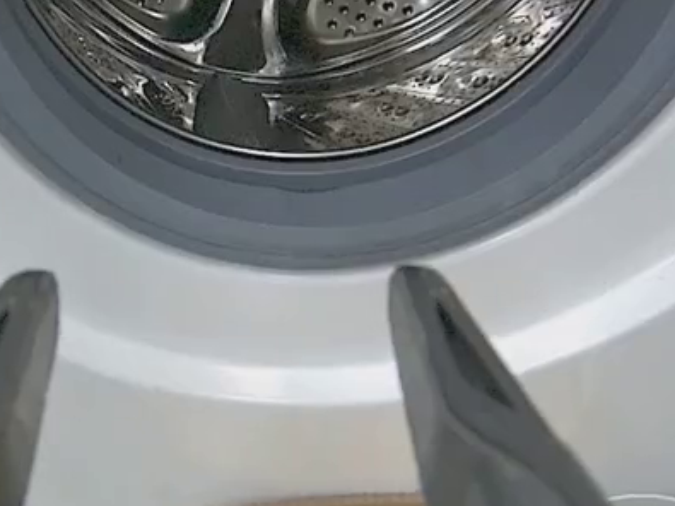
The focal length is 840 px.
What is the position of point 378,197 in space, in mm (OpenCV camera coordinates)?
(18, -28, 431)

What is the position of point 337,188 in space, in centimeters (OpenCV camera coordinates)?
(-0.3, -3.4, 44.8)

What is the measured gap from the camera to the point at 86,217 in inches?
15.65

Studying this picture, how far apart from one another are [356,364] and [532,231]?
0.393 ft

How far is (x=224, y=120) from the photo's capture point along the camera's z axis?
18.24 inches

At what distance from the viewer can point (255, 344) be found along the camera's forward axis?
1.485 feet

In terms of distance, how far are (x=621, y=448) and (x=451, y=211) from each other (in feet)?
0.631

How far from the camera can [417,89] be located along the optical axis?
0.450 meters

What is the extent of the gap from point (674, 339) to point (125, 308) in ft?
0.927

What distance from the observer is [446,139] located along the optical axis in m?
0.446

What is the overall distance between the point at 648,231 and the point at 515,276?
66mm

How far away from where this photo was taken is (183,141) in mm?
464

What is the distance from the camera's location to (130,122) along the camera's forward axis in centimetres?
44.2

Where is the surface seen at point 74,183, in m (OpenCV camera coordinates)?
(-0.127, -0.033, 0.382)

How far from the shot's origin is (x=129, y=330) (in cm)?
44.1

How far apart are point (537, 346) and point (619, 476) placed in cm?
12.1

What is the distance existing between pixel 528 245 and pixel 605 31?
10.6cm

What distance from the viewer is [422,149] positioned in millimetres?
451
